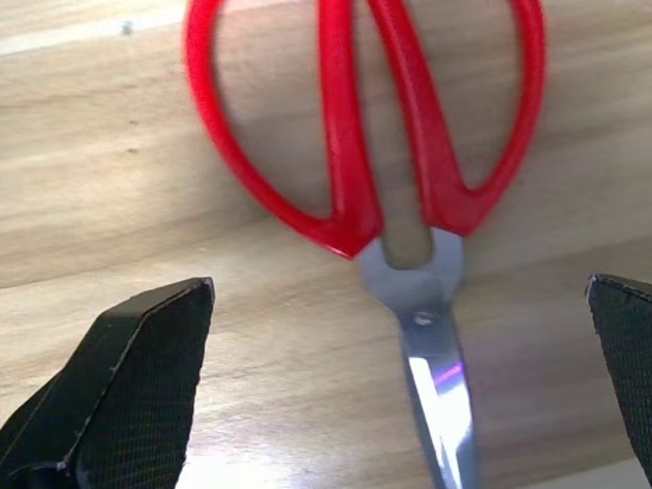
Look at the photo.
1. How far does the camera sit from pixel (382, 102), in centimeters? Return JSON.
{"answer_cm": 15.0}
2. How far is pixel (294, 134) located from pixel (475, 99), in centimeters? Return JSON.
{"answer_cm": 5.1}
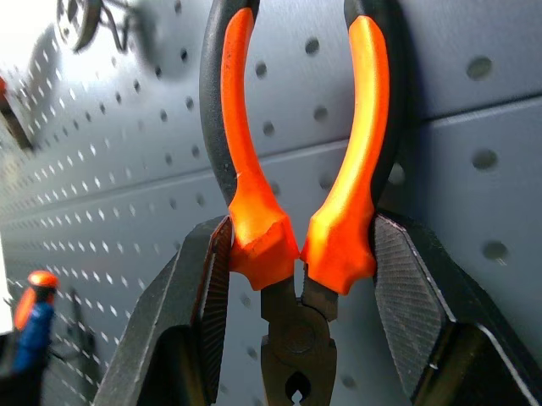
3. How far does the camera sit from pixel (111, 80), in centimeters? Return JSON.
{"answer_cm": 21.1}
4. How far is pixel (522, 175) located from pixel (111, 80), in centimeters? Return JSON.
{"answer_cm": 21.9}
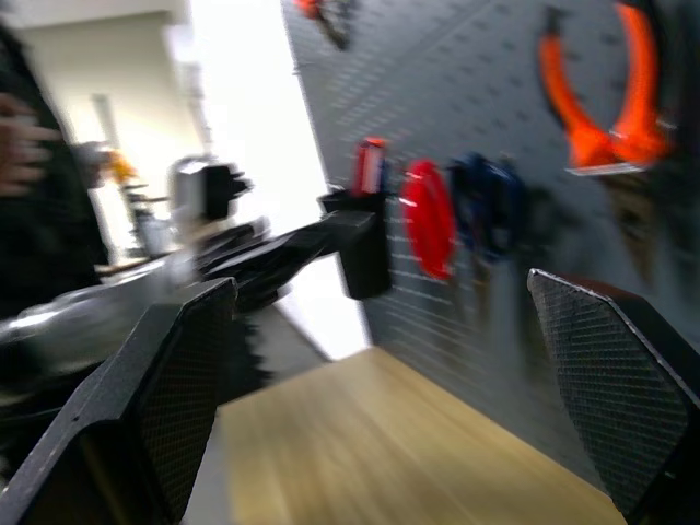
5. How far does the camera sit from pixel (494, 189), in centimeters? Return JSON.
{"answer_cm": 32.8}
6. How far is pixel (538, 201) located from pixel (197, 258), in centimeters? Return JSON.
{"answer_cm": 24.3}
